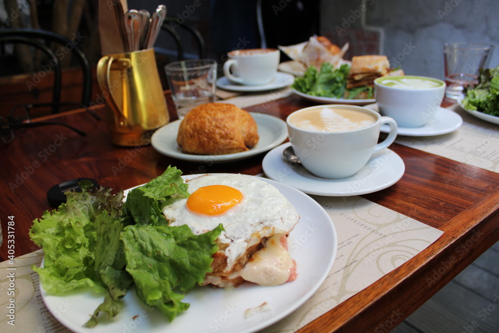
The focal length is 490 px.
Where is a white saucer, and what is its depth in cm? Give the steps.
Position in the image: (345, 187)
Opposite edges: (265, 173), (401, 176)
Size in pixels = √((401 − 265)² + (176 − 173)²) = 136 px
Real size ≈ 15.3 cm
Depth = focal length × real size / size in pixels = 490 × 15.3 / 136 = 55.1 cm
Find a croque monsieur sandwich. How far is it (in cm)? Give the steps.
Position in the image: (242, 227)
Opposite edges: (190, 179), (294, 278)
Size in pixels = √((294 − 190)² + (278 − 179)²) = 144 px
Real size ≈ 12.5 cm
Depth = focal length × real size / size in pixels = 490 × 12.5 / 144 = 42.5 cm
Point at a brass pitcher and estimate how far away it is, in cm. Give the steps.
Position in the image: (131, 97)
Opposite edges: (125, 53), (138, 145)
Size in pixels = √((138 − 125)² + (145 − 53)²) = 93 px
Real size ≈ 12.8 cm
Depth = focal length × real size / size in pixels = 490 × 12.8 / 93 = 67.4 cm
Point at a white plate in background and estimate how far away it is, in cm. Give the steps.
Position in the image: (264, 144)
Opposite edges: (152, 146), (286, 134)
Size in pixels = √((286 − 152)² + (146 − 134)²) = 135 px
Real size ≈ 18.6 cm
Depth = focal length × real size / size in pixels = 490 × 18.6 / 135 = 67.5 cm
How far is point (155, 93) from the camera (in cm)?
69.7
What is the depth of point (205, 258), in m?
0.391
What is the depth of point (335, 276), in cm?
41.6
